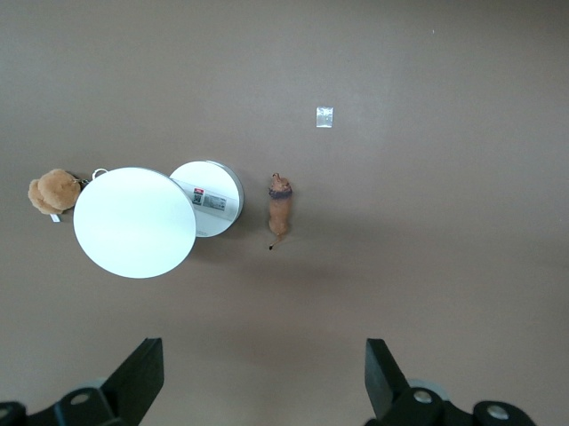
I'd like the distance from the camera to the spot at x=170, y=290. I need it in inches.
23.4 in.
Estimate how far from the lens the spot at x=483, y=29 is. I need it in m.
0.485 m.
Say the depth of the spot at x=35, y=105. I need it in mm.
541 mm.
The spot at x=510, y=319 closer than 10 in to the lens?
No.
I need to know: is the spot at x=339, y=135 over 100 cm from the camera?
No.
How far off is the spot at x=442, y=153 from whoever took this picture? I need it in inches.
20.6 in.
